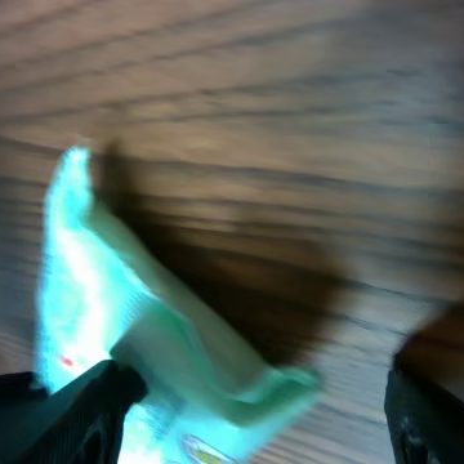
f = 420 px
Prompt: Along the approach direction, how far must the gripper still advance to reach the teal packet at (124, 315) in centimetres?
Response: 0.7 cm

Prompt: How far do I need to slide sideways to line up with the teal packet at (124, 315) in centimetres?
Response: 3.1 cm to the left

Prompt: Am I supposed to move up or down in my camera frame to point at the teal packet at (124, 315)?
Response: up

